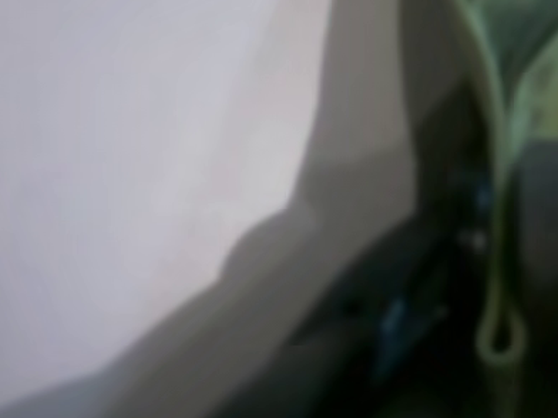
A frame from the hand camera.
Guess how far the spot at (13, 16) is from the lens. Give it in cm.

Roughly 10.5 centimeters.

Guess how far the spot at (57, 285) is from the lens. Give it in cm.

Roughly 10.2 centimeters.

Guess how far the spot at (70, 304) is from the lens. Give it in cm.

Roughly 10.2 centimeters.

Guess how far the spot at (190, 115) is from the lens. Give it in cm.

Roughly 10.8 centimeters.

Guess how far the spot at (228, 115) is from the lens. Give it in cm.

Roughly 11.0 centimeters.

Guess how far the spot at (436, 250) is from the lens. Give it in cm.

Roughly 8.9 centimeters.

